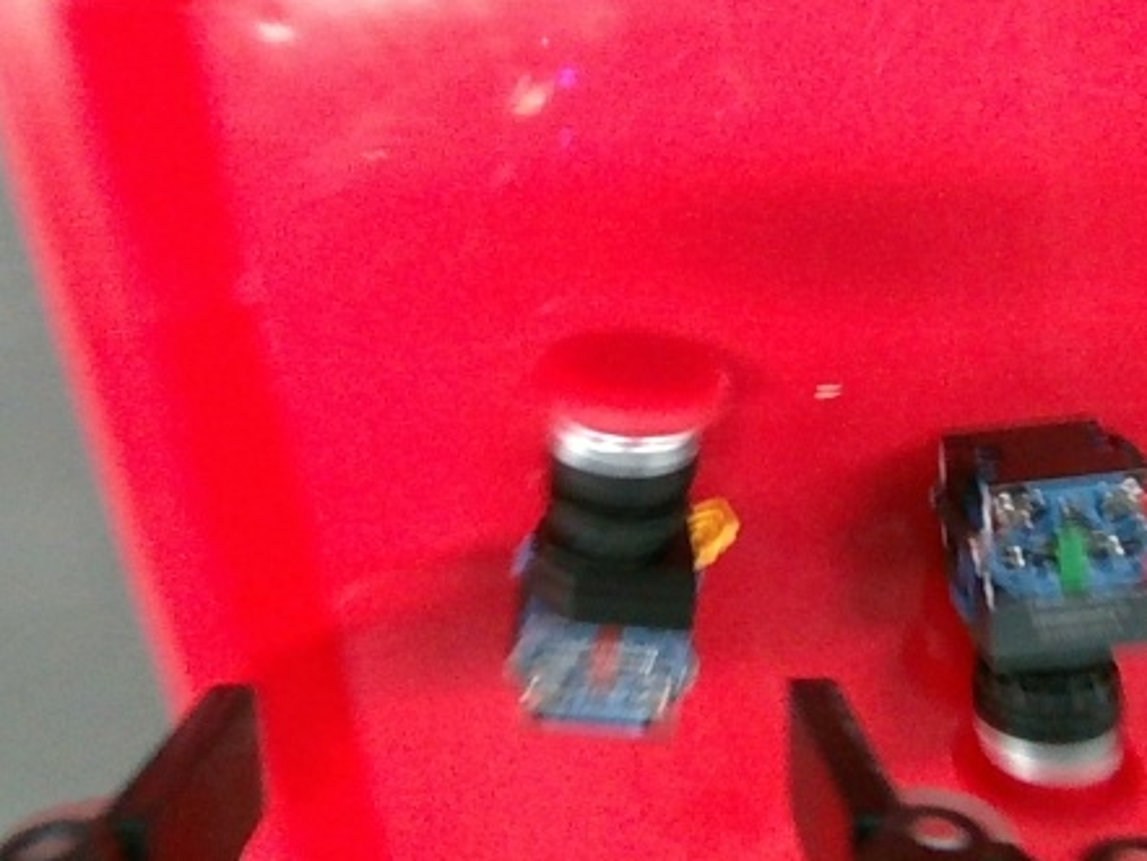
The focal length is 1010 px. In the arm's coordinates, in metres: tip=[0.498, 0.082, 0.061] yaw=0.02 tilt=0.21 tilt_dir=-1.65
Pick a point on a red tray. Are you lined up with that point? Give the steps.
Red tray: at (950, 79)
Spot straight below the gripper: (540, 648)
Error right in the image ≈ 0.077 m
Error up in the image ≈ 0.104 m
Image right, in the arm's axes = (cos(yaw), sin(yaw)) = (cos(0.02), sin(0.02)) = (1.000, 0.020)
Image up, in the arm's axes = (-sin(yaw), cos(yaw)) = (-0.020, 1.000)
Move = error right × image right + error up × image up = 0.077 × (1.000, 0.020) + 0.104 × (-0.020, 1.000) = (0.075, 0.106) m
Goal = tip + move = (0.498, 0.082) + (0.075, 0.106) = (0.573, 0.188) m
Length of the move = √(0.075² + 0.106²) = 0.130 m
Lined up (within 0.02 m)? 0.130 ≥ 0.02, so no
